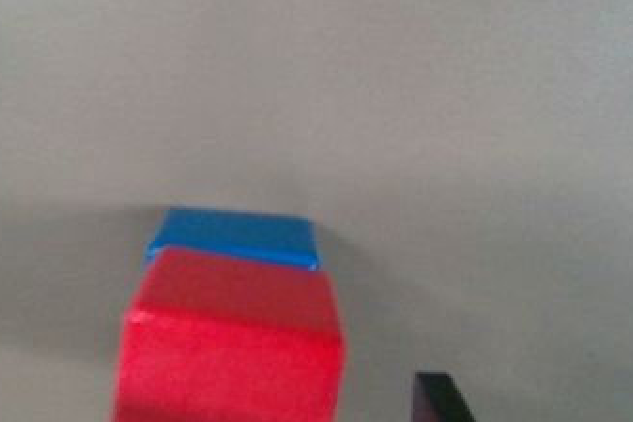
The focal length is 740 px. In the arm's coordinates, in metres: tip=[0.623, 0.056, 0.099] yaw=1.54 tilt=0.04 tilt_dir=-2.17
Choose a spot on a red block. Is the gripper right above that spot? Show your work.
Red block: pixel (222, 392)
Spot straight below the gripper: (203, 389)
Error right in the picture ≈ 0.005 m
Error up in the picture ≈ 0.000 m
Picture right, in the arm's axes = (cos(yaw), sin(yaw)) = (cos(1.54), sin(1.54)) = (0.031, 1.000)
Picture up, in the arm's axes = (-sin(yaw), cos(yaw)) = (-1.000, 0.031)
Move = error right × picture right + error up × picture up = 0.005 × (0.031, 1.000) + 0.000 × (-1.000, 0.031) = (0.000, 0.005) m
Target = tip + move = (0.623, 0.056) + (0.000, 0.005) = (0.623, 0.061) m
Length of the move = √(0.000² + 0.005²) = 0.005 m
Lined up (within 0.02 m)? 0.005 < 0.02, so yes
